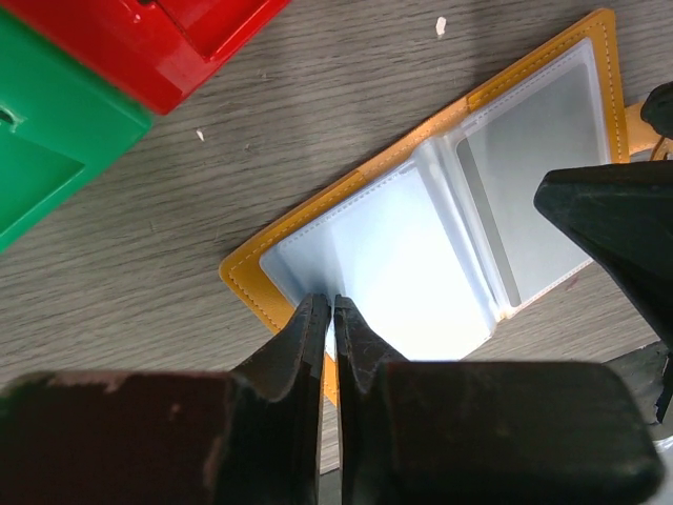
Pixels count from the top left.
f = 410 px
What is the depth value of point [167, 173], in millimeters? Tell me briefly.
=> Seen from the camera, point [167, 173] lies at a depth of 120 mm.
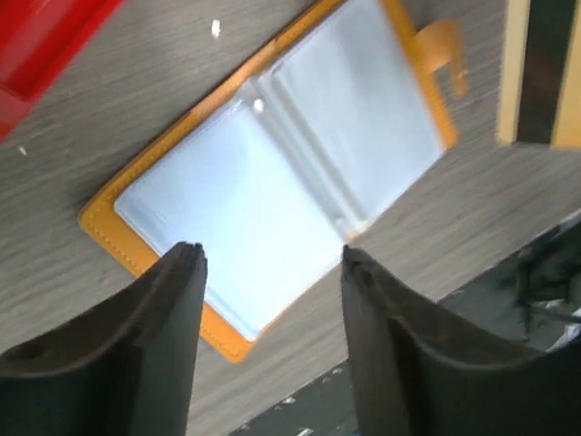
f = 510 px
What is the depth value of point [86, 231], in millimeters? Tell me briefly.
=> Seen from the camera, point [86, 231] lies at a depth of 187 mm.
